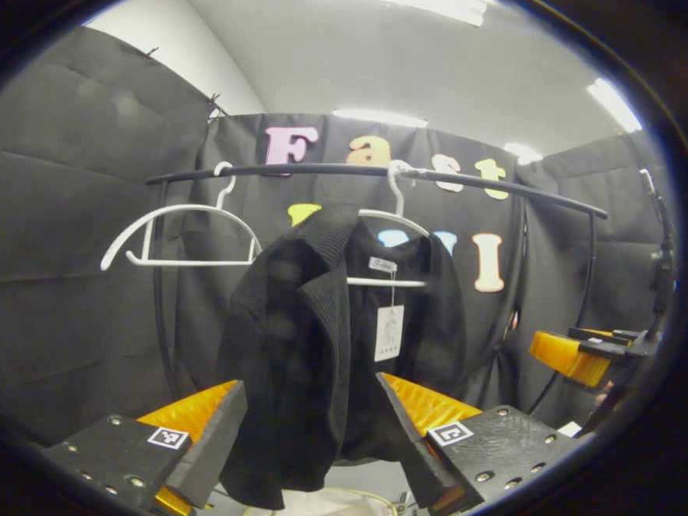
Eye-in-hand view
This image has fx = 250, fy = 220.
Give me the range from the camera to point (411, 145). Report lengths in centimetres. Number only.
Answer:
116.7
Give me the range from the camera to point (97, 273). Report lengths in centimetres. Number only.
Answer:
53.5
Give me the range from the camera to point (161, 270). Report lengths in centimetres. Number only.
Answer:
42.4
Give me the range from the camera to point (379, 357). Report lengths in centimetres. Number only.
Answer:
35.4
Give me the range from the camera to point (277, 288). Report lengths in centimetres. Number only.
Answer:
22.6
